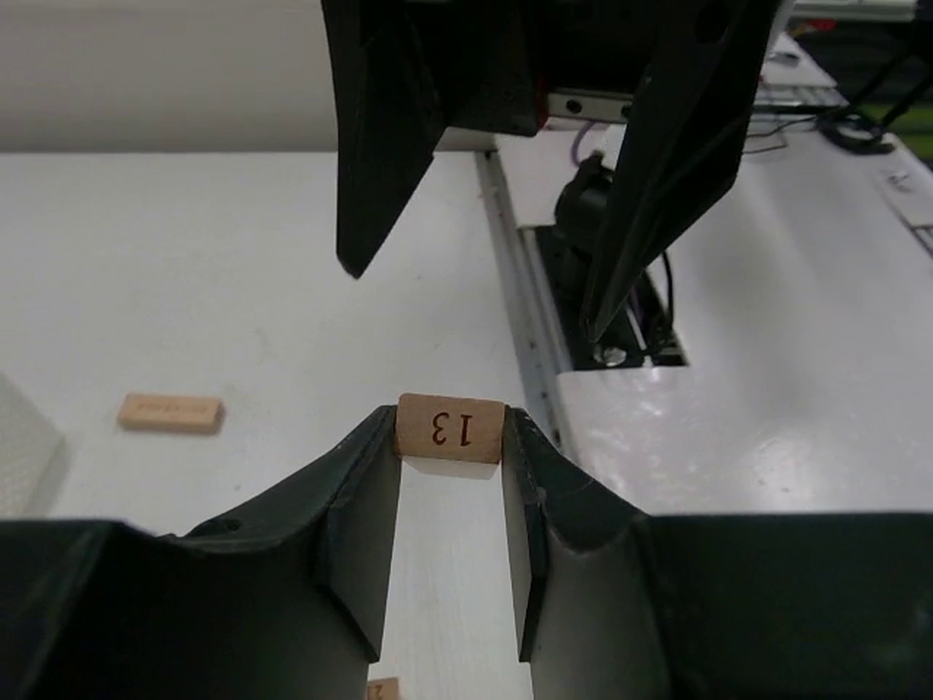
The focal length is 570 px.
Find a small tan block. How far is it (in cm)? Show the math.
Position in the image: (435, 426)
Edges: (397, 423), (500, 433)
Size in pixels = sqrt((500 - 397)^2 + (433 - 423)^2) = 103 px
Actual size: about 2.4 cm
Depth = focal length * actual size / size in pixels = 570 * 2.4 / 103 = 13.3 cm
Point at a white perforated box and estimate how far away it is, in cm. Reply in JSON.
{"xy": [31, 438], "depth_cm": 40.9}
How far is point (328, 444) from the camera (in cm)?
46.4
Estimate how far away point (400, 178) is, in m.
0.203
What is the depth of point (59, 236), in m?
0.577
